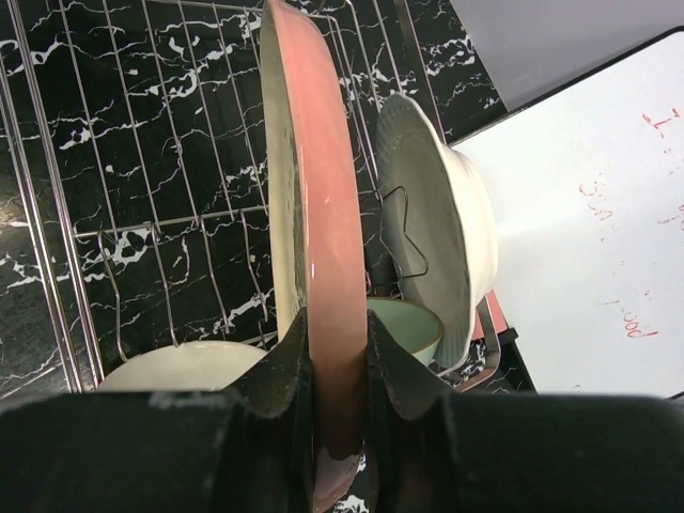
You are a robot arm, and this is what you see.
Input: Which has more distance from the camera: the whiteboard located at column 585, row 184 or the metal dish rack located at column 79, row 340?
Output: the whiteboard
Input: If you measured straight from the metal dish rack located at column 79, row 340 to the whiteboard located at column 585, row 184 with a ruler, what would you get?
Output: 505mm
